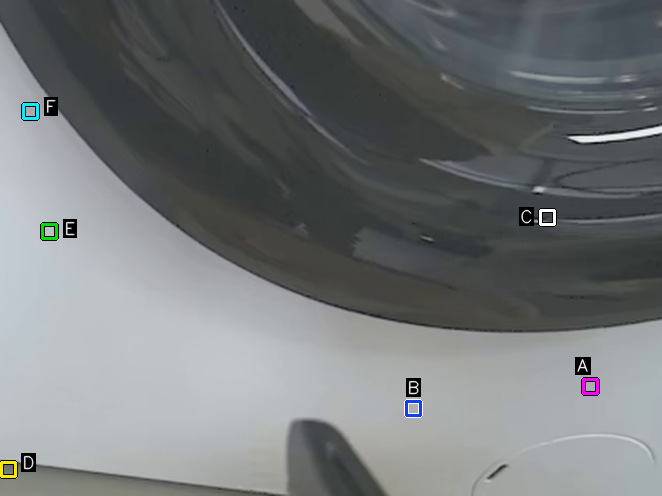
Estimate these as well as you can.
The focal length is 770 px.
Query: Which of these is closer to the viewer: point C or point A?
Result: Point C
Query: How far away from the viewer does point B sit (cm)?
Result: 49.3 centimeters
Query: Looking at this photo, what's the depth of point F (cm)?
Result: 33.4 centimeters
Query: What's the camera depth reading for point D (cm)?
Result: 51.8 centimeters
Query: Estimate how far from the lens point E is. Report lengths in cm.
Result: 37.6 centimeters
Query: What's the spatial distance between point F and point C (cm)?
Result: 23.8 centimeters
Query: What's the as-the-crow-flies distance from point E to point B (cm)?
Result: 24.8 centimeters
